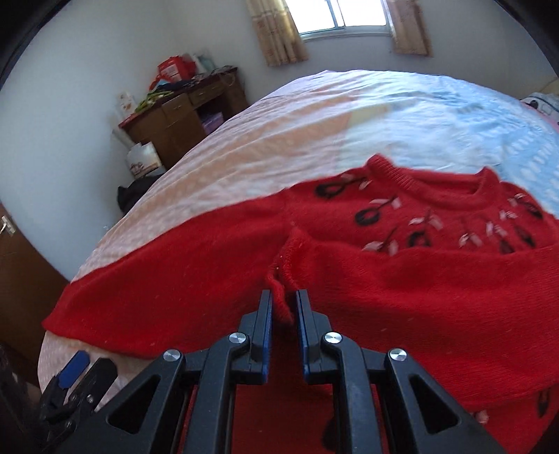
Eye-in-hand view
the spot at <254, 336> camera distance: 8 cm
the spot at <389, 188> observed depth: 18 cm
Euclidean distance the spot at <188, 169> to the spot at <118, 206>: 161 cm
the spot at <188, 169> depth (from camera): 32 cm
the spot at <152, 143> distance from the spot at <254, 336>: 178 cm
